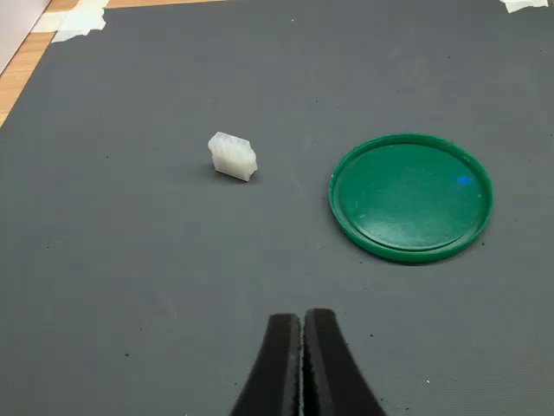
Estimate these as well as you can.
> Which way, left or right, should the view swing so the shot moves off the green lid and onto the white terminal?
left
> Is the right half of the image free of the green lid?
no
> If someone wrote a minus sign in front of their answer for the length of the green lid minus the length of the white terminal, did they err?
yes
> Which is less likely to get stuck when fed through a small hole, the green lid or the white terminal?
the white terminal
